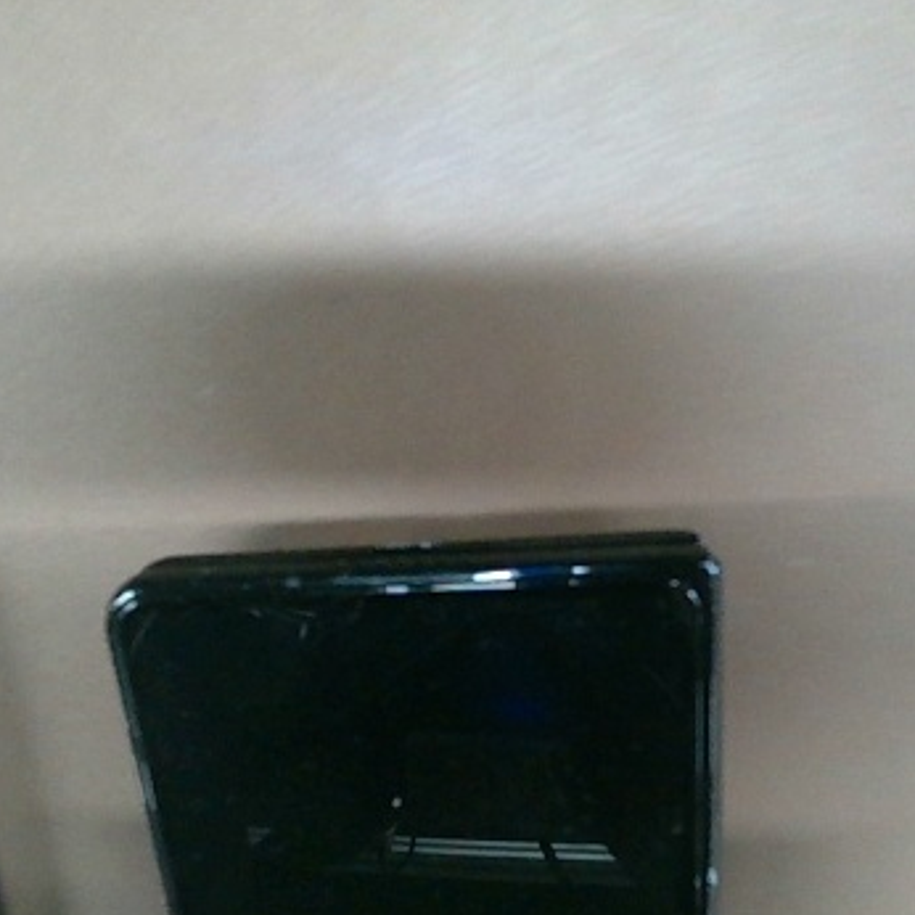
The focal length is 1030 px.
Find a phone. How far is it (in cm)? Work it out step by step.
Position in the image: (427, 760)
Endpoints: (170, 905), (712, 878)
Apparent span = sqrt((712 - 170)^2 + (905 - 878)^2) = 543 px
Actual span ≈ 7.0 cm
Distance from the camera = focal length * actual span / apparent span = 1030 * 7.0 / 543 = 13.3 cm
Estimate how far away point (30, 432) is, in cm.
14.5
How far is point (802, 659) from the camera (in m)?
0.155
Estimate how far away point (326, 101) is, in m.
0.131
